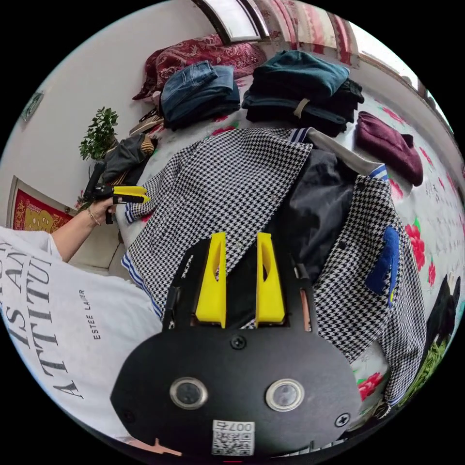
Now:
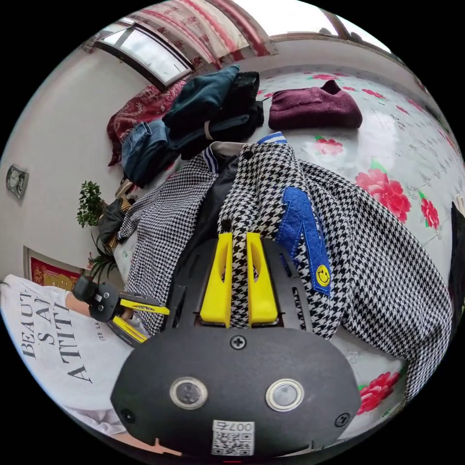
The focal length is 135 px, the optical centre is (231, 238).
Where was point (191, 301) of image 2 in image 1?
on the gripper
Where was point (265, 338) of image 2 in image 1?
on the gripper
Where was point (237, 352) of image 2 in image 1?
on the gripper
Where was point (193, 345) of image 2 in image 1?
on the gripper
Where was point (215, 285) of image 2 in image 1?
moved
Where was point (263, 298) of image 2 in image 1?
moved
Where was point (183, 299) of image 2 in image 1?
on the gripper
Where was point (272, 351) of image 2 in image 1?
on the gripper
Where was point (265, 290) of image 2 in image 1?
moved
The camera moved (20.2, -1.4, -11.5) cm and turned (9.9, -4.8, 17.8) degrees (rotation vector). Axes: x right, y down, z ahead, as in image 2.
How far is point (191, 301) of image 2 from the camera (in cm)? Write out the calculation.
Match in image 1: it moves with the camera, so can't triangulate
Depth by eye ~ 6.6 cm
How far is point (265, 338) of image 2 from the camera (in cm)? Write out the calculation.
Match in image 1: it moves with the camera, so can't triangulate
Depth by eye ~ 4.4 cm
